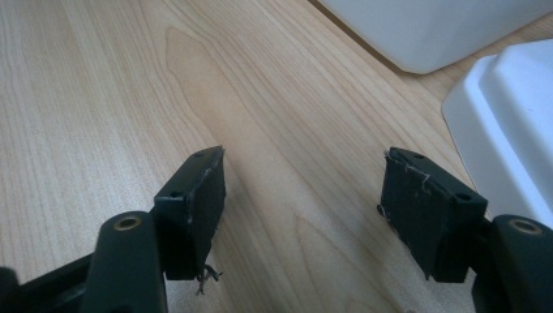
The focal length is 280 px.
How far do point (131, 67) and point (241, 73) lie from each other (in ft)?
0.185

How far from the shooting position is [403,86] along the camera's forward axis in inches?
5.34

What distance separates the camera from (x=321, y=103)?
13.0 cm

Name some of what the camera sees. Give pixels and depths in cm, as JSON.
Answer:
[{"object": "table", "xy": [98, 98], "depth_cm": 13.2}]

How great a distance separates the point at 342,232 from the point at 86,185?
0.100m

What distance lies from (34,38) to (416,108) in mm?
201

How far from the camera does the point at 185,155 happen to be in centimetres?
11.7

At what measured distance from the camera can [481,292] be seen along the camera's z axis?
6.3cm

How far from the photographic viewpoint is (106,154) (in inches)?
4.62

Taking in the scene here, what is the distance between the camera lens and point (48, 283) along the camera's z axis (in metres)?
0.056

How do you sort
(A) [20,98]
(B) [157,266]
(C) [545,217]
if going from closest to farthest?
(B) [157,266], (C) [545,217], (A) [20,98]

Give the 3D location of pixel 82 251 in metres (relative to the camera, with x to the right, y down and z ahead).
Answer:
(-0.067, 0.033, 0.098)

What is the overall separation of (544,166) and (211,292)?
0.368ft

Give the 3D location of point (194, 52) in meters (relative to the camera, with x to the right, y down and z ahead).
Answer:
(-0.042, -0.054, 0.147)

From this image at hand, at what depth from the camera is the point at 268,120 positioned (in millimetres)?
126

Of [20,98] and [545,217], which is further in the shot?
[20,98]

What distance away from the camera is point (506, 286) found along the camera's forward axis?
5.3 cm

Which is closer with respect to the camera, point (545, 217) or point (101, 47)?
point (545, 217)
